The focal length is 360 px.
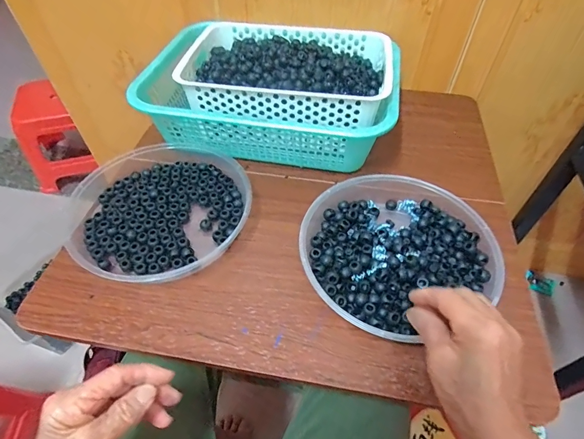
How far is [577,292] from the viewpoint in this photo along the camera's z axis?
104.5 cm

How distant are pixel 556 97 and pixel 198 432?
0.851m

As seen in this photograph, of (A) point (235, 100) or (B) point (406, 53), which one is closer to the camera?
(A) point (235, 100)

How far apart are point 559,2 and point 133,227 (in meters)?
0.757

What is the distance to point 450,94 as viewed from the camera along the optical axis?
718 mm

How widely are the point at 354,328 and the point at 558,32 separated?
639 millimetres

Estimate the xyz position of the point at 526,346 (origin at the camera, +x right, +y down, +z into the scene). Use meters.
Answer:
(0.247, 0.133, 0.374)

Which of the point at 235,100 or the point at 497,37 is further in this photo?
the point at 497,37

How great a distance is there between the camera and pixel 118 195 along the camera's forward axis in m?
0.509

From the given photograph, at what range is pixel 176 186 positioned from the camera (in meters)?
0.520

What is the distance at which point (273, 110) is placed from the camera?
52.0cm

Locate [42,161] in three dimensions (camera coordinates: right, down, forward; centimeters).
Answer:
(-89.0, -20.6, 127.2)

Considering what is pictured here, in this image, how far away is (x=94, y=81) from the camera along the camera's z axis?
871 millimetres

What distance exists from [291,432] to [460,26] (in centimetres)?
71.0

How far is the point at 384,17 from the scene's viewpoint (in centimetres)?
64.9

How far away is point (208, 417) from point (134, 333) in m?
0.154

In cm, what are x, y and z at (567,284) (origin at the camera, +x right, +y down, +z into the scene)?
(82.5, 19.6, 106.7)

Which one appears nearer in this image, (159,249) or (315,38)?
(159,249)

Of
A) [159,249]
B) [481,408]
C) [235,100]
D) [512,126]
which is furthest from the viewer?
[512,126]

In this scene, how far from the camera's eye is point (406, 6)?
0.626m

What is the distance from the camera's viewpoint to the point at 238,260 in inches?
17.79

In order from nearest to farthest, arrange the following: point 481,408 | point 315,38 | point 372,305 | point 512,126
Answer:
1. point 481,408
2. point 372,305
3. point 315,38
4. point 512,126

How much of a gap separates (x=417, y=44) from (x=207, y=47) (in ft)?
1.275
